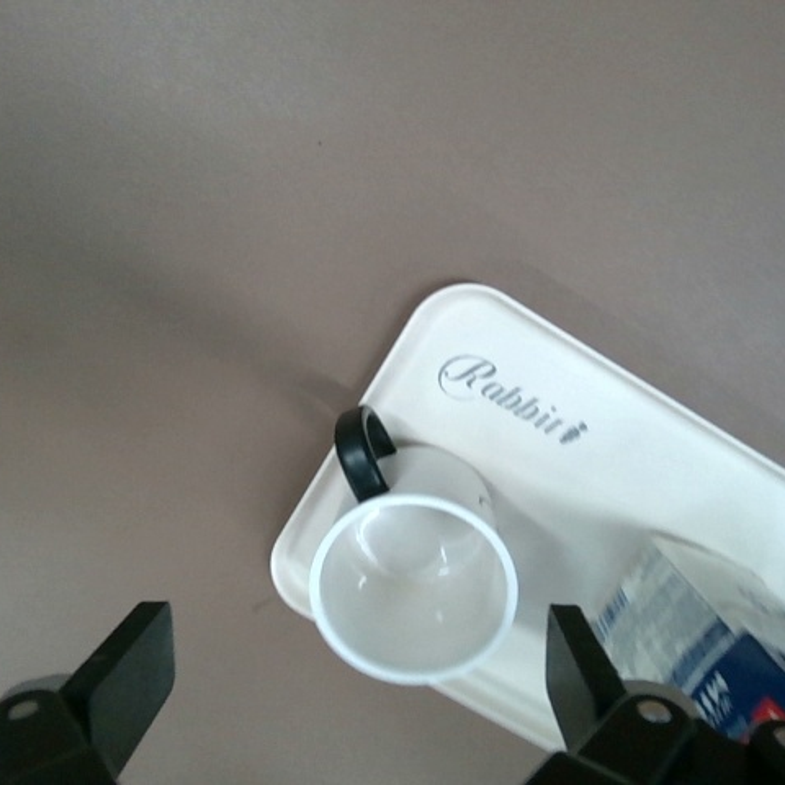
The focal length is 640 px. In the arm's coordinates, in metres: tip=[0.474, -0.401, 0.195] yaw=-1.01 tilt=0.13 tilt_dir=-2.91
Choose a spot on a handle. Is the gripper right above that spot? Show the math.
Handle: pixel (363, 440)
Where the gripper would land: (395, 437)
Error right in the image ≈ -0.012 m
Error up in the image ≈ 0.016 m
Image right, in the arm's axes = (cos(yaw), sin(yaw)) = (cos(-1.01), sin(-1.01)) = (0.532, -0.847)
Image up, in the arm's axes = (-sin(yaw), cos(yaw)) = (0.847, 0.532)
Move = error right * image right + error up * image up = -0.012 * (0.532, -0.847) + 0.016 * (0.847, 0.532) = (0.007, 0.019) m
New position = tip + move = (0.474, -0.401) + (0.007, 0.019) = (0.481, -0.382) m
Length of the move = sqrt(0.007^2 + 0.019^2) = 0.02025 m
Lined up (within 0.02 m)? 0.02025 >= 0.02, so no
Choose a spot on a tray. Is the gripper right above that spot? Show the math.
Tray: pixel (596, 462)
Where the gripper would land: (395, 437)
Error right in the image ≈ 0.113 m
Error up in the image ≈ -0.017 m
Image right, in the arm's axes = (cos(yaw), sin(yaw)) = (cos(-1.01), sin(-1.01)) = (0.532, -0.847)
Image up, in the arm's axes = (-sin(yaw), cos(yaw)) = (0.847, 0.532)
Move = error right * image right + error up * image up = 0.113 * (0.532, -0.847) + (-0.017) * (0.847, 0.532) = (0.046, -0.105) m
New position = tip + move = (0.474, -0.401) + (0.046, -0.105) = (0.520, -0.506) m
Length of the move = sqrt(0.046^2 + (-0.105)^2) = 0.115 m
Lined up (within 0.02 m)? 0.115 >= 0.02, so no
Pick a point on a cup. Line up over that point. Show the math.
Cup: pixel (414, 579)
Where the gripper would land: (395, 437)
Error right in the image ≈ 0.010 m
Error up in the image ≈ -0.088 m
Image right, in the arm's axes = (cos(yaw), sin(yaw)) = (cos(-1.01), sin(-1.01)) = (0.532, -0.847)
Image up, in the arm's axes = (-sin(yaw), cos(yaw)) = (0.847, 0.532)
Move = error right * image right + error up * image up = 0.010 * (0.532, -0.847) + (-0.088) * (0.847, 0.532) = (-0.069, -0.055) m
New position = tip + move = (0.474, -0.401) + (-0.069, -0.055) = (0.405, -0.456) m
Length of the move = sqrt((-0.069)^2 + (-0.055)^2) = 0.088 m
Lined up to begin with (within 0.02 m)? 0.088 >= 0.02, so no
